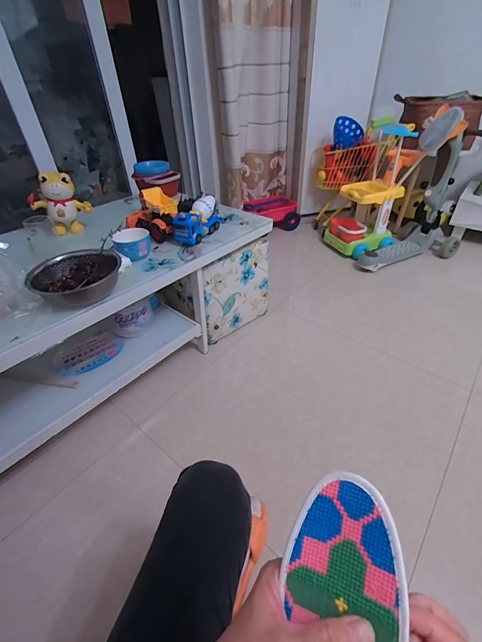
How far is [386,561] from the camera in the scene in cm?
18.8

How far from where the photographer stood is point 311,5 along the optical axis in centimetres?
155.8

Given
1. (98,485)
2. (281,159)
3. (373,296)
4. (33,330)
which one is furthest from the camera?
(281,159)

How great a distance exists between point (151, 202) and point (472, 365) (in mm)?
1354

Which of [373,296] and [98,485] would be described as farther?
[373,296]

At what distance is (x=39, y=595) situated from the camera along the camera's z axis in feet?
2.20

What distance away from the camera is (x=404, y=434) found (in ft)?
3.16

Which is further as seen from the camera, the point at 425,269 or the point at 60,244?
the point at 425,269

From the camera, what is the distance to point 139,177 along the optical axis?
4.670ft

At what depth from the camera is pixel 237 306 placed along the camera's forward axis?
4.161ft

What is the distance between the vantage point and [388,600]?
0.601 feet

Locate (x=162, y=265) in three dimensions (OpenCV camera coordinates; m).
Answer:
(-0.232, -0.165, 0.923)

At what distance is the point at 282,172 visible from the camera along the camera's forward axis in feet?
7.23

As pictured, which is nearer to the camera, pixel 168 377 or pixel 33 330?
pixel 33 330

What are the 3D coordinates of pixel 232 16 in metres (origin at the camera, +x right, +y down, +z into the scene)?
(-0.042, -1.433, 1.461)

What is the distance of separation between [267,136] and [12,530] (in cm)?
225.1

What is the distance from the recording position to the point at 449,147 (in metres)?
1.49

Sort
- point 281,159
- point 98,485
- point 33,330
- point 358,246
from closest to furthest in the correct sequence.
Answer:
1. point 33,330
2. point 98,485
3. point 358,246
4. point 281,159

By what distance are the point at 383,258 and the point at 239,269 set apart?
966 mm

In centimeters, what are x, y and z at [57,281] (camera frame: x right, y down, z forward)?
(-44.5, -9.6, 75.4)

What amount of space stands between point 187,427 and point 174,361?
293 mm

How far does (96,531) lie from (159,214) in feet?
3.03

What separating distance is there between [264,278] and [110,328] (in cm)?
63.2
